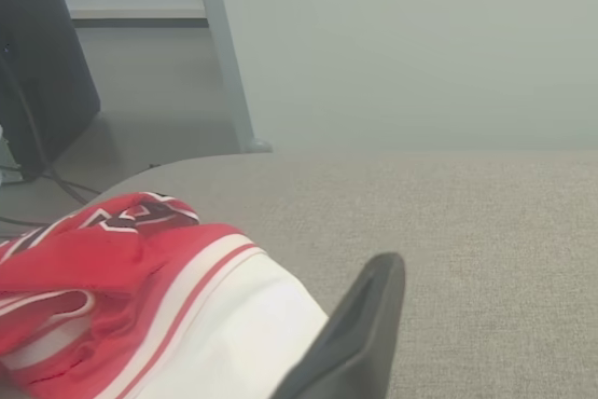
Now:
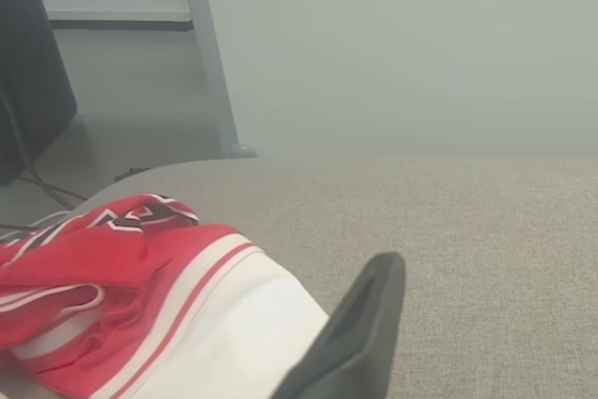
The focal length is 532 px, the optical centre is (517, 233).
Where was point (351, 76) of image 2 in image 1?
[367, 67]
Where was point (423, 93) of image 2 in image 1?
[441, 84]
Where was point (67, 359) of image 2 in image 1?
[57, 369]
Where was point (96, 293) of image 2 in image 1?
[86, 299]
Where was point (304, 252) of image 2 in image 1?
[312, 252]
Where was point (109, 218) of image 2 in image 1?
[102, 218]
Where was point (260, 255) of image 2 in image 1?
[261, 256]
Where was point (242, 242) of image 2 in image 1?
[243, 242]
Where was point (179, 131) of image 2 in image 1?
[200, 126]
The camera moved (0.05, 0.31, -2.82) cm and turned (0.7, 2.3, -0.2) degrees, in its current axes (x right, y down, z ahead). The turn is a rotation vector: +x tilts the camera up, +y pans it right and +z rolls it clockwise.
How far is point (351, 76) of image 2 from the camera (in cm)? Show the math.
Match in image 1: (367, 67)
Lens distortion: small
With the camera's turn undone = (367, 67) rotated by (-0.7, -2.3, 0.2) degrees = (345, 72)
Disparity in x = 345 - 351 = -6 px, too small to triangulate
Estimated depth ~ 78.8 cm
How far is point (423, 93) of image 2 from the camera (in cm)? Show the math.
Match in image 1: (441, 84)
Lens distortion: small
With the camera's turn undone = (441, 84) rotated by (-0.7, -2.3, 0.2) degrees = (420, 90)
Disparity in x = 420 - 423 = -3 px, too small to triangulate
Estimated depth ~ 80.6 cm
